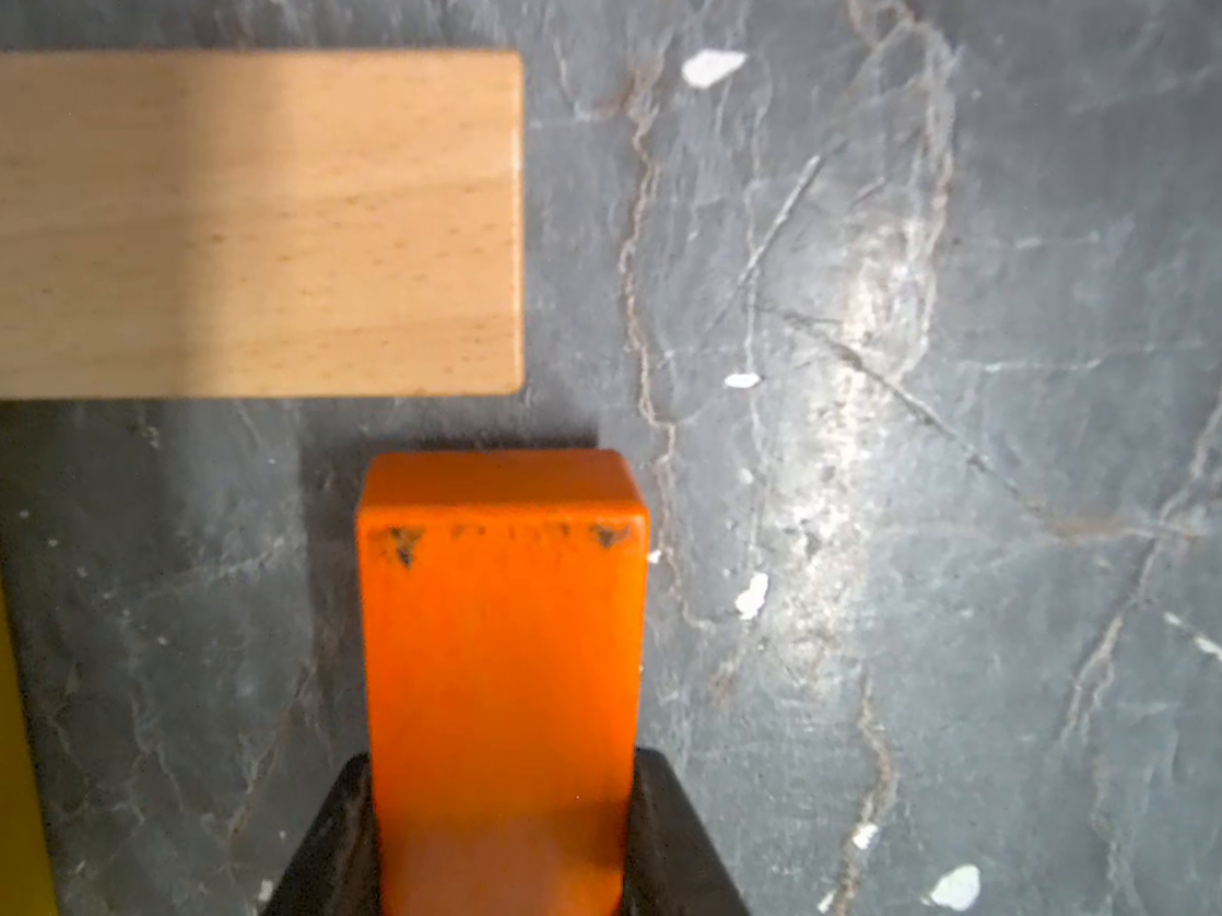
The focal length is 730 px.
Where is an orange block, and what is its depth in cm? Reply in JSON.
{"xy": [498, 540], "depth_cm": 7.1}
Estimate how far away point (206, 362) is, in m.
0.070
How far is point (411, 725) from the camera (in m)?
0.076
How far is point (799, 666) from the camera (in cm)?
9.5
